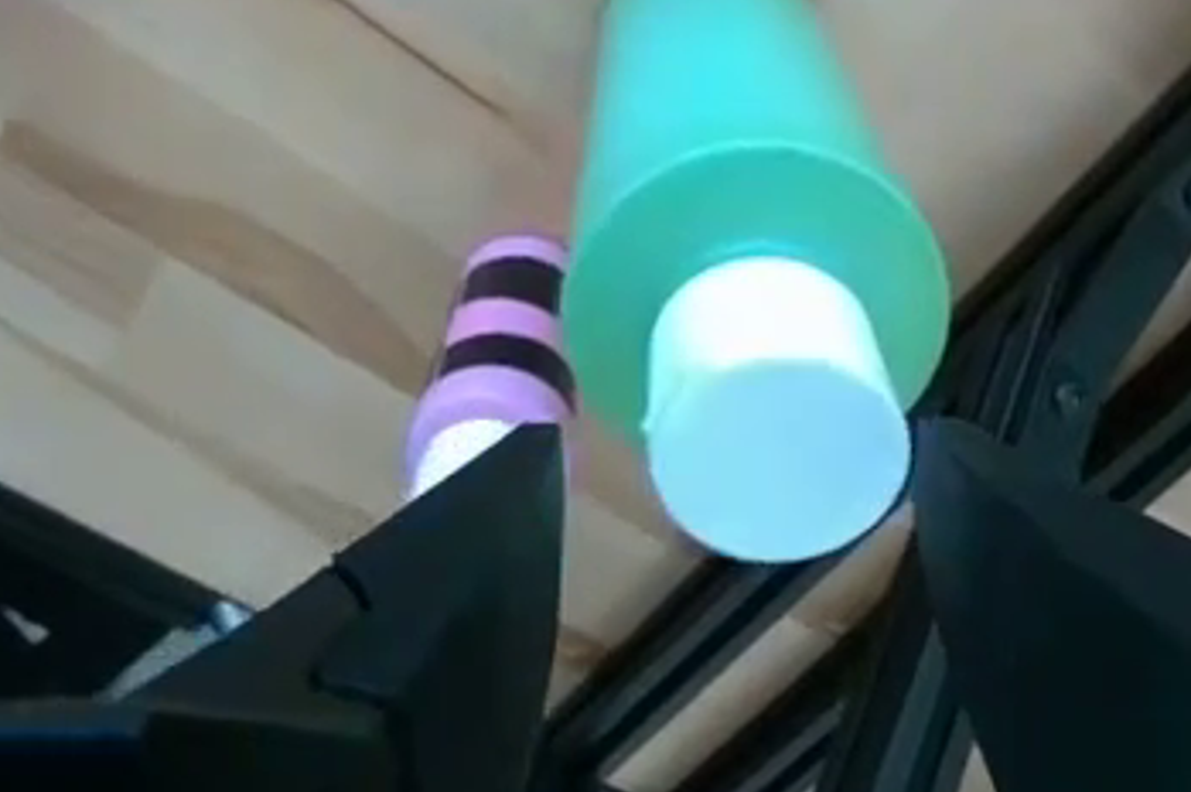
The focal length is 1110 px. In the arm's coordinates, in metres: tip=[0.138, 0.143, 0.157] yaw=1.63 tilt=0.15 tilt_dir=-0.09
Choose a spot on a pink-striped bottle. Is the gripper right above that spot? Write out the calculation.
Pink-striped bottle: pixel (486, 349)
Going straight down, the gripper lands at: (763, 441)
Offset right in the image ≈ -0.049 m
Offset up in the image ≈ -0.055 m, ignoring height (the point only appears above the landing spot because of the viewpoint)
Image right, in the arm's axes = (cos(yaw), sin(yaw)) = (cos(1.63), sin(1.63)) = (-0.059, 0.998)
Image up, in the arm's axes = (-sin(yaw), cos(yaw)) = (-0.998, -0.059)
Move = offset right · image right + offset up · image up = -0.049 · (-0.059, 0.998) + (-0.055) · (-0.998, -0.059) = (0.058, -0.046) m
Goal = tip + move = (0.138, 0.143) + (0.058, -0.046) = (0.196, 0.097) m
Length of the move = √(0.058² + (-0.046)²) = 0.074 m
Lined up (within 0.02 m)? 0.074 ≥ 0.02, so no
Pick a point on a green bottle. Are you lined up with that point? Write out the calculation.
Green bottle: pixel (749, 267)
Going straight down, the gripper lands at: (763, 441)
Offset right in the image ≈ -0.001 m
Offset up in the image ≈ 0.010 m
Image right, in the arm's axes = (cos(yaw), sin(yaw)) = (cos(1.63), sin(1.63)) = (-0.059, 0.998)
Image up, in the arm's axes = (-sin(yaw), cos(yaw)) = (-0.998, -0.059)
Move = offset right · image right + offset up · image up = -0.001 · (-0.059, 0.998) + 0.010 · (-0.998, -0.059) = (-0.010, -0.002) m
Goal = tip + move = (0.138, 0.143) + (-0.010, -0.002) = (0.128, 0.141) m
Length of the move = √((-0.010)² + (-0.002)²) = 0.010 m
Lined up (within 0.02 m)? 0.010 < 0.02, so yes
